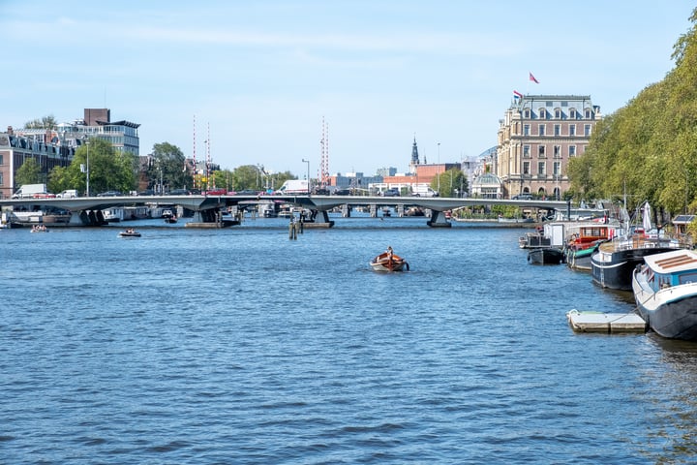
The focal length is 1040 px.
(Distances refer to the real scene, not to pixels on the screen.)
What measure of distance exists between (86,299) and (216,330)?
58.2 ft

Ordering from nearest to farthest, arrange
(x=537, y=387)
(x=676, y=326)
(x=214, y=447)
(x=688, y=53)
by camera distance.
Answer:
(x=214, y=447), (x=537, y=387), (x=676, y=326), (x=688, y=53)

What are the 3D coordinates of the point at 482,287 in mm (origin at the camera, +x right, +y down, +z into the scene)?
(9597, 3915, 74750)

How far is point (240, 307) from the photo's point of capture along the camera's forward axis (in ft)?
203

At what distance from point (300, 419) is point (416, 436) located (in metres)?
3.92

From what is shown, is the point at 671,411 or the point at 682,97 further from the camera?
the point at 682,97

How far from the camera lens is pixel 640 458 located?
1125 inches

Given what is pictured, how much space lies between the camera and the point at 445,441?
1195 inches

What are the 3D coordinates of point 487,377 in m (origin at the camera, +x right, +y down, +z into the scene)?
(5.20, 5.42, 39.12)

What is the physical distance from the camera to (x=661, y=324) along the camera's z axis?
1809 inches

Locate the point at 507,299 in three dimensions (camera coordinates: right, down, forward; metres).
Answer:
(10.04, 4.24, 65.81)

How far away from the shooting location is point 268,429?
103 ft

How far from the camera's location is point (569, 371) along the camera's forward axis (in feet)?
131

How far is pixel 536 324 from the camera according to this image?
5366 cm

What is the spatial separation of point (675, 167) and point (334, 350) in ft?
96.1

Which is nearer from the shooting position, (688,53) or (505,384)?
(505,384)

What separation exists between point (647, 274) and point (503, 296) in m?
15.4

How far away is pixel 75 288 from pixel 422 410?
4555 cm

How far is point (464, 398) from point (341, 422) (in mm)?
5278

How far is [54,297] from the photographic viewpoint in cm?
6706

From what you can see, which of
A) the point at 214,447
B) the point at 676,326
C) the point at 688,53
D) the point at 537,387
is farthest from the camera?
the point at 688,53

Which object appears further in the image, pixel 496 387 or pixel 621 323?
pixel 621 323

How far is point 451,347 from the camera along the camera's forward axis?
46031 millimetres
